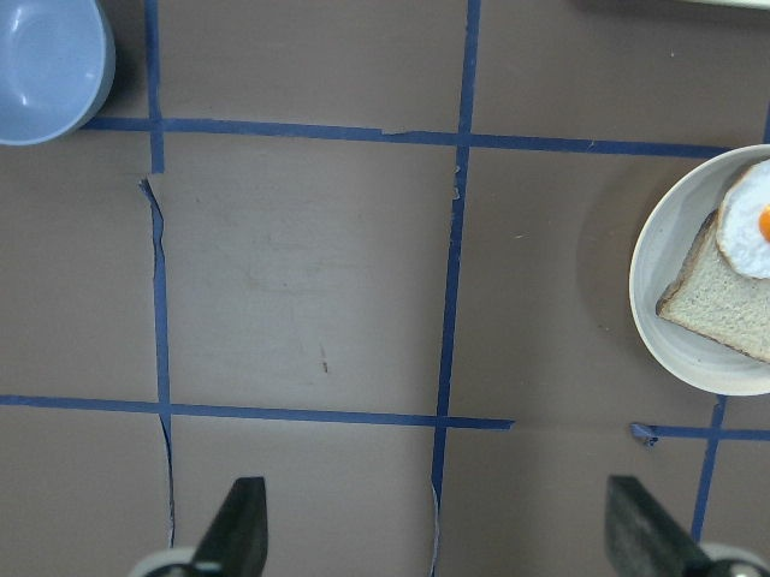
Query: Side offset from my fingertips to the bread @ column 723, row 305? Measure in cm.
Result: 25.4 right
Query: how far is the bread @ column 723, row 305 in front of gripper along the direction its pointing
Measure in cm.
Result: 29.1
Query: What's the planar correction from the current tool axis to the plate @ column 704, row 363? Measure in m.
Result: 0.250 right, then 0.038 down
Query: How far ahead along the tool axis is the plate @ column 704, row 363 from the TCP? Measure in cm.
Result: 30.6
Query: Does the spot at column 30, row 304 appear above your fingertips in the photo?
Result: yes
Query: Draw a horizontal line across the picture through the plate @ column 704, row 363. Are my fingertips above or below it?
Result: below
